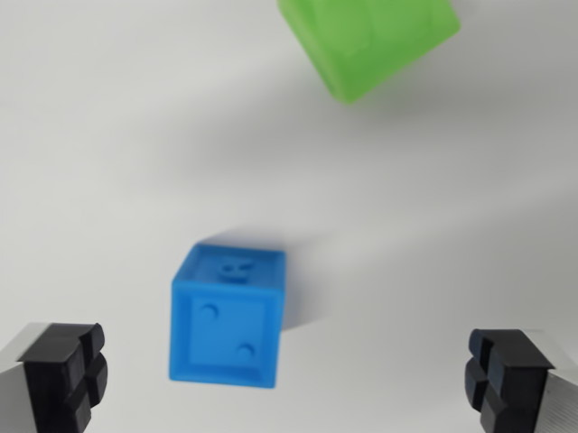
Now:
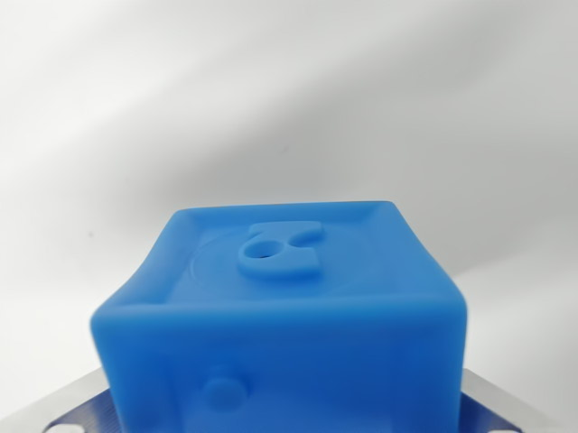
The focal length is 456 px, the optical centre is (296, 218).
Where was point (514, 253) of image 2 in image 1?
[359, 301]
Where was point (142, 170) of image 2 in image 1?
[158, 233]
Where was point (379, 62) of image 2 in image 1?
[293, 194]
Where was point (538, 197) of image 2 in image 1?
[373, 272]
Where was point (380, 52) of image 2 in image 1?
[293, 190]
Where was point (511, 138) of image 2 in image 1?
[359, 240]
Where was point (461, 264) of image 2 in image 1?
[331, 304]
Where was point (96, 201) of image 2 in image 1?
[129, 247]
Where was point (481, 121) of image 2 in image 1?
[344, 230]
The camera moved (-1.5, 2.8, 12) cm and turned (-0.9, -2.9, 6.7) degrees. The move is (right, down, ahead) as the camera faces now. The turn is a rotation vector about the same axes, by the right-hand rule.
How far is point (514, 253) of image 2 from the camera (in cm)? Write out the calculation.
Match in image 1: (359, 301)
Lens distortion: small
With the camera's turn undone = (359, 301) rotated by (0.9, 2.9, -6.7) degrees = (391, 285)
Disparity in x = 391 − 514 = -123 px
Pixels from centre = 391 − 296 = 95 px
Depth = (focal length × move right − pixels from centre × move ahead) ÷ disparity = (456 × (-1.5) − 95 × 12) ÷ (-123) = (-684 − 1140) ÷ (-123) = -1824 ÷ (-123) = 14.8 cm
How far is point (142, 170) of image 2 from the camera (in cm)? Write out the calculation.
Match in image 1: (158, 233)
Lens distortion: small
With the camera's turn undone = (158, 233) rotated by (0.9, 2.9, -6.7) degrees = (185, 240)
Disparity in y = 240 − 170 = 70 px
Pixels from centre = 240 − 218 = 22 px
Depth = (focal length × move down − pixels from centre × move ahead) ÷ disparity = (456 × 2.8 − 22 × 12) ÷ 70 = (1276.8 − 264) ÷ 70 = 1012.8 ÷ 70 = 14.5 cm
